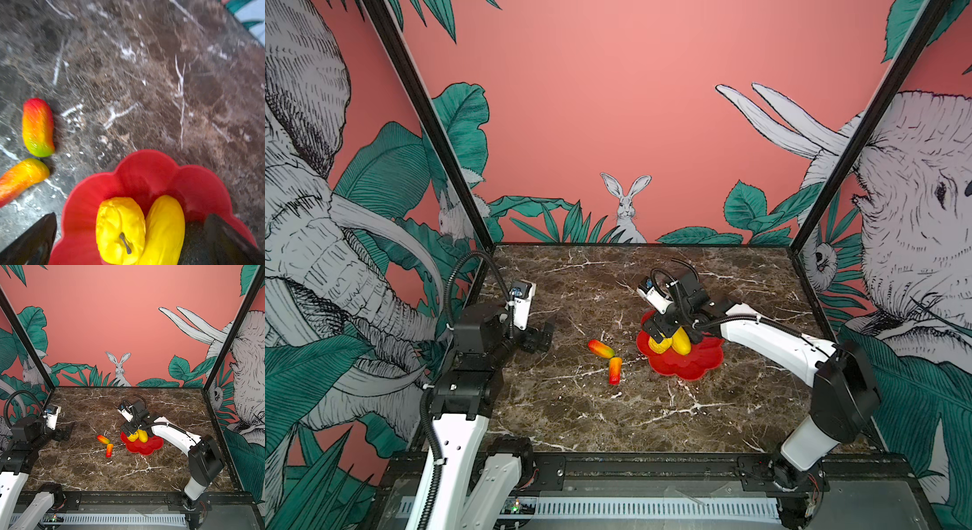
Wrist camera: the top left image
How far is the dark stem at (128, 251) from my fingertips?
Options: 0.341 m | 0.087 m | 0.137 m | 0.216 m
0.087 m
